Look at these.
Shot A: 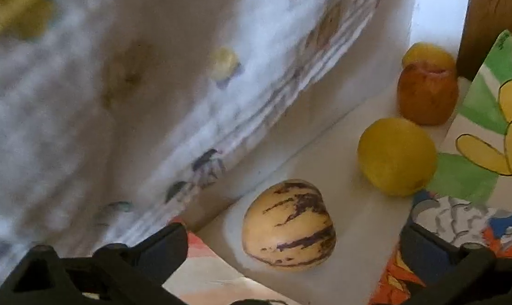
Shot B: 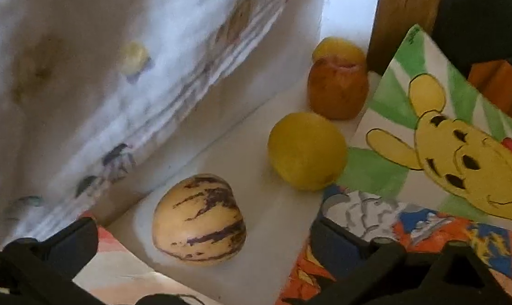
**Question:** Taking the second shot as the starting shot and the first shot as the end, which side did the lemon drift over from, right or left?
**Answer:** Left.

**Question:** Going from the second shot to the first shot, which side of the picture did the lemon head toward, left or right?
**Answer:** Right.

